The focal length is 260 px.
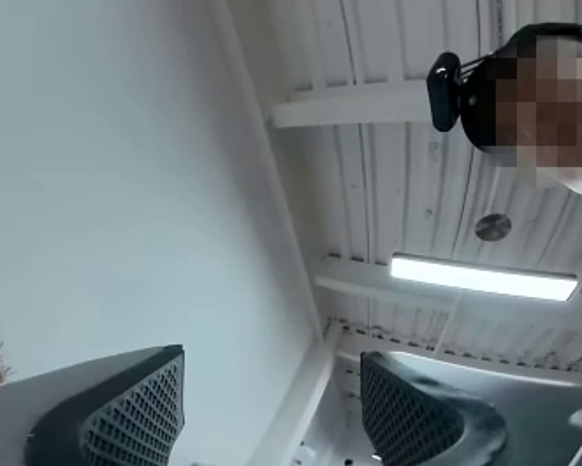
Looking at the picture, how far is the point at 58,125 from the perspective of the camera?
0.748 metres

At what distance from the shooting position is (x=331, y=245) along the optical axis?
2.710 metres

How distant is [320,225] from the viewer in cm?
257.5

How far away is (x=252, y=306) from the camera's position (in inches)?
79.39

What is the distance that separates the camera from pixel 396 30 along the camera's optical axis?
1.236 meters

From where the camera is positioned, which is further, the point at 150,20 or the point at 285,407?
the point at 285,407

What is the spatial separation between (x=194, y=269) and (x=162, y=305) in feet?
0.889

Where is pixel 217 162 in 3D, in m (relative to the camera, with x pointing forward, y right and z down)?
(1.504, -0.439, -0.420)

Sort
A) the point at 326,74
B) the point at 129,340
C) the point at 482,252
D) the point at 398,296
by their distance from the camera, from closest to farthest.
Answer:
1. the point at 129,340
2. the point at 326,74
3. the point at 482,252
4. the point at 398,296

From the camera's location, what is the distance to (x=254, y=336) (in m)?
2.084

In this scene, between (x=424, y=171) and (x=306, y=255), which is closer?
(x=424, y=171)

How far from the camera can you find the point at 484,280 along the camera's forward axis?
4.724 ft

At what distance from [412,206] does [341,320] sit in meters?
2.130

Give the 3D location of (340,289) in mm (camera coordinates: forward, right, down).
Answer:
(2642, 493, 563)

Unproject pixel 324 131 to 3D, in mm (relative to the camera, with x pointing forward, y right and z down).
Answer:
(1869, 256, -748)

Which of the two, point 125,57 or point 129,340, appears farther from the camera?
point 129,340

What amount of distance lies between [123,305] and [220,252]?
67.3 centimetres

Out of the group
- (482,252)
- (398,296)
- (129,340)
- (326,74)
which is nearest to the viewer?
(129,340)

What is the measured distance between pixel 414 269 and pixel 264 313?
1217 millimetres

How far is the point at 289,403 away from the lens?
2.718 meters

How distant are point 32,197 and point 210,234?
95.7 centimetres

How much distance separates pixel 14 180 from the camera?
649mm

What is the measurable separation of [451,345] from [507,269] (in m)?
2.095
